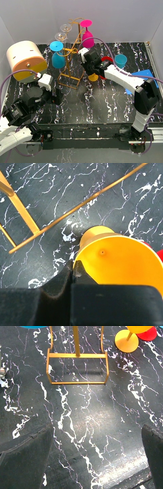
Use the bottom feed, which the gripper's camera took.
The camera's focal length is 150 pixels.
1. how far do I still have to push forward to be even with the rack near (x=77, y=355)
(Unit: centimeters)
About 25.8 centimeters along the axis.
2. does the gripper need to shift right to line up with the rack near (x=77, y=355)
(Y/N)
N
